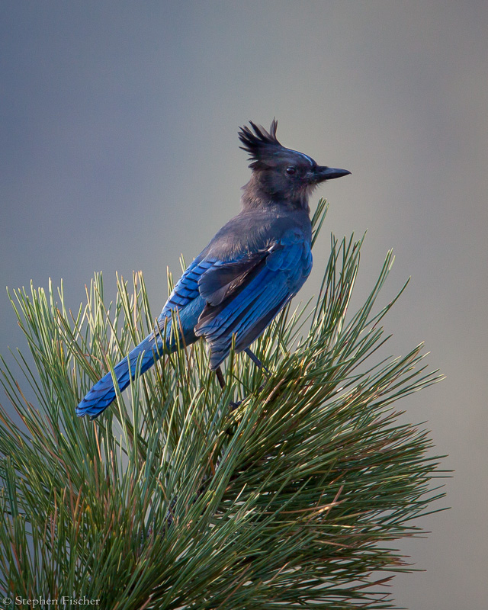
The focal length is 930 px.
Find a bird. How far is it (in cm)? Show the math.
Position in the image: (235, 267)
Edge pixels: (94, 418), (313, 162)
Apparent span = sqrt((313 - 94)**2 + (418 - 162)**2) = 337 px
Physical span ~ 27.0 cm
Depth = focal length * physical span / apparent span = 930 * 27.0 / 337 = 74.5 cm
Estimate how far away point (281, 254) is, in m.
0.77
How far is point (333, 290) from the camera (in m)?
0.62
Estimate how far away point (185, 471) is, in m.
0.54
